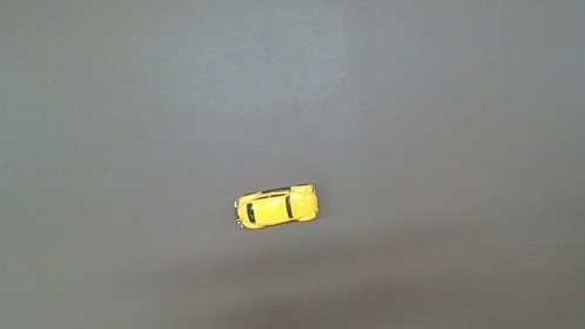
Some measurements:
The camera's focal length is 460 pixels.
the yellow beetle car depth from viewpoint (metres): 0.59
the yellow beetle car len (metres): 0.11
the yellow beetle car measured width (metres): 0.05
